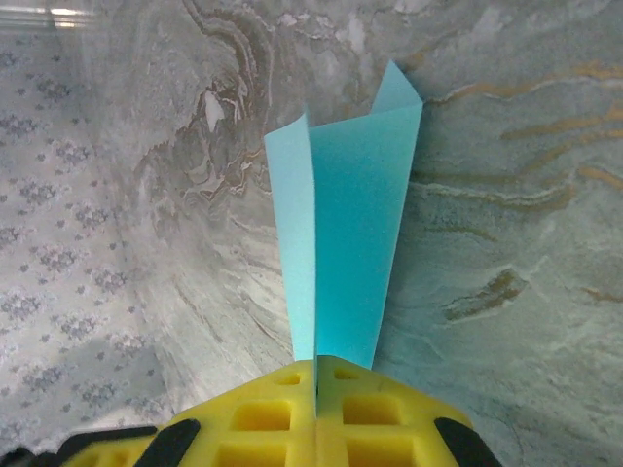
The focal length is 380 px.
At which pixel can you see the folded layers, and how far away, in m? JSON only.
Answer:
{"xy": [350, 243], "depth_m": 0.115}

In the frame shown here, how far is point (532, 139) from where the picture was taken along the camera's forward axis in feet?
0.223

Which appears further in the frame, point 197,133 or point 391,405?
point 197,133

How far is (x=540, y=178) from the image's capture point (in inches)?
2.70

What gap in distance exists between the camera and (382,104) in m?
0.094

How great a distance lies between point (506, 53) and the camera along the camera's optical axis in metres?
0.068

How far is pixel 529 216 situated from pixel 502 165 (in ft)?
0.036

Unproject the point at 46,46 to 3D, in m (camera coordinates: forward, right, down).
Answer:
(0.652, -0.462, -0.326)

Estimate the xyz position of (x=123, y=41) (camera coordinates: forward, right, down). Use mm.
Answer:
(291, -147, -149)

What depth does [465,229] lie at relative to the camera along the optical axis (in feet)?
0.277

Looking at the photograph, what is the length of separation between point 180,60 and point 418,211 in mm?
168

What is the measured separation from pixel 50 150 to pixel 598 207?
764mm

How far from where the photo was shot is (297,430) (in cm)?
6.1

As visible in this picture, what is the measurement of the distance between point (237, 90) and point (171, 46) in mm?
80

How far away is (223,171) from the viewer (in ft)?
0.625

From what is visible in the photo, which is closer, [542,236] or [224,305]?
[542,236]

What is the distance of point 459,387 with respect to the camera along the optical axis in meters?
0.097
